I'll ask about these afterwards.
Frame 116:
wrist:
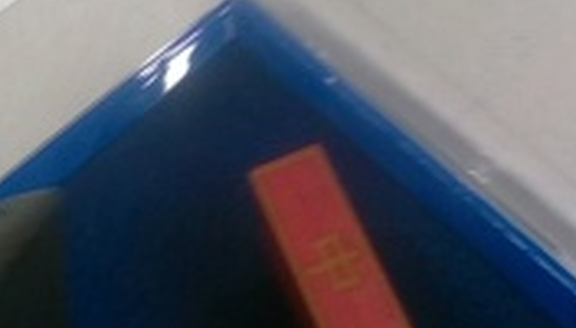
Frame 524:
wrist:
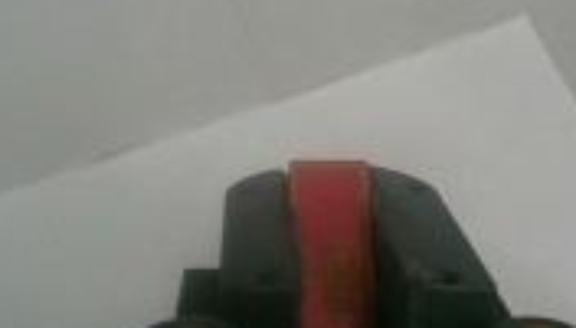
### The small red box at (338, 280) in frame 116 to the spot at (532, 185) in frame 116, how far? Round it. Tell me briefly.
Close to 0.08 m.

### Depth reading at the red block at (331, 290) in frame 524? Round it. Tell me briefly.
It's about 0.09 m away.

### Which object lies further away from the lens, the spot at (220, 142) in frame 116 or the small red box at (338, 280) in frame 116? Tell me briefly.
It would be the spot at (220, 142) in frame 116.

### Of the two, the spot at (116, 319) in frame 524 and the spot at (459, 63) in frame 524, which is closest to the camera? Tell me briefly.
The spot at (116, 319) in frame 524 is the nearer one.

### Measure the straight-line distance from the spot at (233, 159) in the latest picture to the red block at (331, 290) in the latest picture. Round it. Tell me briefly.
Just about 0.06 m.

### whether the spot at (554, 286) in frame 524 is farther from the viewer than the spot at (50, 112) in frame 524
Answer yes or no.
No.

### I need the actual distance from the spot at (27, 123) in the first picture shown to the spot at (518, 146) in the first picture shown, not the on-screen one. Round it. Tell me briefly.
Somewhere around 0.11 m.

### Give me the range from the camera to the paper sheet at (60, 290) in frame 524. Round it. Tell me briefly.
The paper sheet at (60, 290) in frame 524 sits about 0.14 m away.

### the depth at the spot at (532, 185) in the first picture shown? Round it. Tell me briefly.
I'd say 0.16 m.

